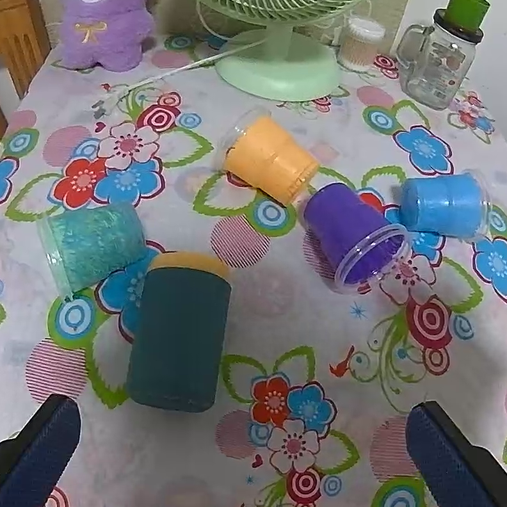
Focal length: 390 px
1. Someone wants to drag the orange cup located at (266,157) to the purple cup located at (358,241). Do they drag it right or left in the picture?
Right
2. Please say whether the orange cup located at (266,157) appears left or right of the teal scribbled plastic cup located at (88,244) in the photo.
Right
3. Moving the blue cup located at (447,204) toward the orange cup located at (266,157): is that a move to the left or to the right in this view?
Left
4. With the gripper camera view in mind, would the orange cup located at (266,157) be narrower than 1.3 in? True or false?
False
5. For moving the orange cup located at (266,157) to the teal scribbled plastic cup located at (88,244), state the direction in the image: up or down.
Down
6. Which way, up or down in the image, would the orange cup located at (266,157) have to slide to end up at the purple cup located at (358,241)?
Down
